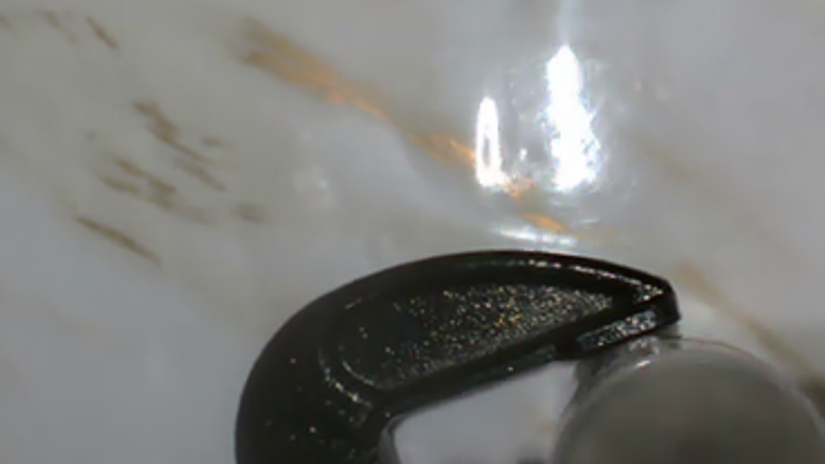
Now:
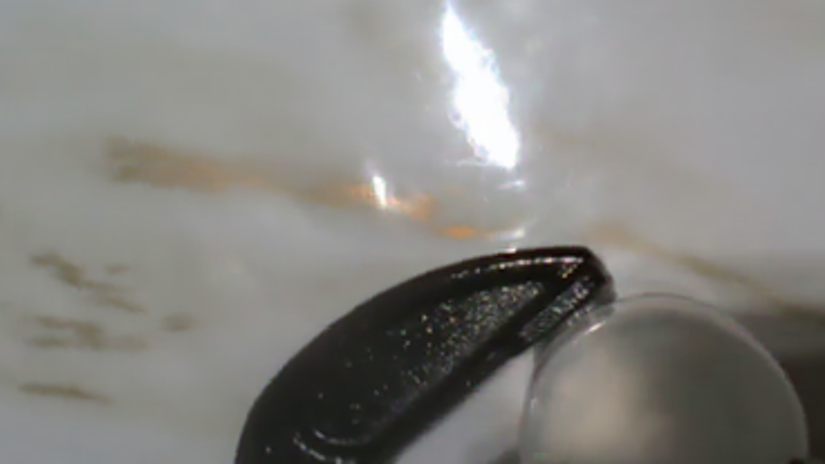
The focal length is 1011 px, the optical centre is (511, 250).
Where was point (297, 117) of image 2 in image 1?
[432, 60]
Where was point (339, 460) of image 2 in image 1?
[356, 397]
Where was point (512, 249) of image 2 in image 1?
[597, 258]
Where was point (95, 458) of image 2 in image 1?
[123, 312]
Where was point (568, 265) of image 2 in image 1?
[646, 292]
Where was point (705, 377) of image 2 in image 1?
[763, 438]
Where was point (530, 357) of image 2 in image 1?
[576, 365]
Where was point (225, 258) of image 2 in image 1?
[315, 168]
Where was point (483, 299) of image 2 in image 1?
[551, 294]
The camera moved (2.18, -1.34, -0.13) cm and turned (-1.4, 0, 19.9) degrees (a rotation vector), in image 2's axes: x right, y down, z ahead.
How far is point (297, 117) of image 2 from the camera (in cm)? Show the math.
Match in image 1: (432, 60)
Lens distortion: small
With the camera's turn undone = (432, 60) rotated by (1.4, 0, -19.9) degrees = (367, 73)
Disparity in x = 367 - 297 = 70 px
Pixels from centre = 367 - 511 = -144 px
Depth = (focal length * move right - pixels from centre * move ahead) / disparity = (1011 * 2.18 - (-144) * (-0.13)) / 70 = (2203.98 - 18.72) / 70 = 2185.26 / 70 = 31.2 cm
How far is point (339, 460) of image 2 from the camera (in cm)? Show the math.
Match in image 1: (356, 397)
Lens distortion: small
With the camera's turn undone = (356, 397) rotated by (1.4, 0, -19.9) degrees = (411, 416)
Disparity in x = 411 - 339 = 72 px
Pixels from centre = 411 - 511 = -100 px
Depth = (focal length * move right - pixels from centre * move ahead) / disparity = (1011 * 2.18 - (-100) * (-0.13)) / 72 = (2203.98 - 13) / 72 = 2190.98 / 72 = 30.4 cm
